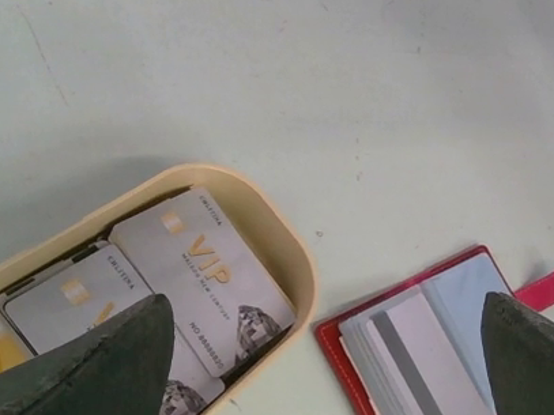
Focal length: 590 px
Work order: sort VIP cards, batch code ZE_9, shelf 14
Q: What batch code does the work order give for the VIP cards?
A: ZE_9
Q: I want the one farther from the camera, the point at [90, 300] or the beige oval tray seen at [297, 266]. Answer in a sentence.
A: The beige oval tray seen at [297, 266] is farther.
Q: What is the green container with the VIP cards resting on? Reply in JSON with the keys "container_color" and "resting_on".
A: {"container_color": "beige, not green", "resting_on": "a pale, scuffed surface"}
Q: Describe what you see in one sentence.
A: Two dark gripper fingers are above a pale surface, with a beige container of VIP cards at the lower left and a red holder with white and grey cards at the lower right.
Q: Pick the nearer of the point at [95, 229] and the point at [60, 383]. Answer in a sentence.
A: The point at [60, 383] is closer to the camera.
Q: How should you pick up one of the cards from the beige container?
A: Grip it gently by its edges.
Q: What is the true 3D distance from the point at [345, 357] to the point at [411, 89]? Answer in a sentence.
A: It comes to 23.6 cm.
